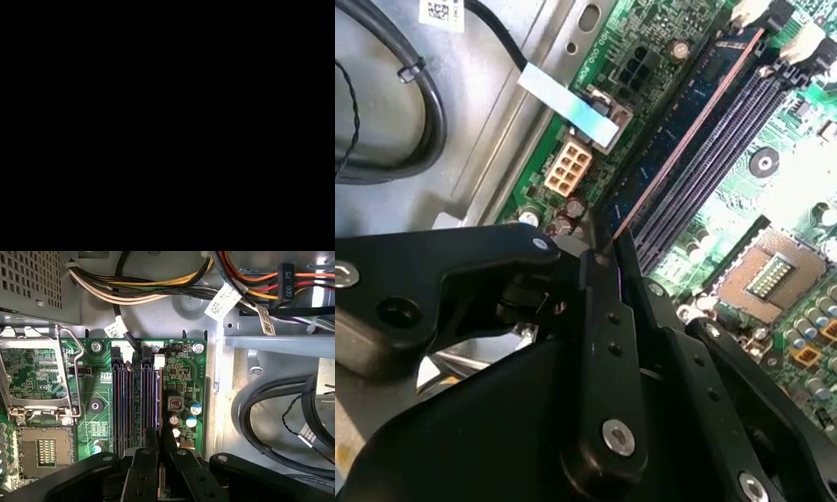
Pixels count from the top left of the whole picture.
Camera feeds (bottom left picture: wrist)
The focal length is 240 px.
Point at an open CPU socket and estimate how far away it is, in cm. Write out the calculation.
Pixel: (46, 442)
Endpoints: (19, 453), (73, 452)
Span in pixels = sqrt((73 - 19)^2 + (453 - 452)^2) = 54 px
Real span ≈ 4.0 cm
Depth = focal length * real span / span in pixels = 240 * 4.0 / 54 = 17.8 cm
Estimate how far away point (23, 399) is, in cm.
16.8
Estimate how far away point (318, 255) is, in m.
0.129
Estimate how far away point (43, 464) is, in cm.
18.2
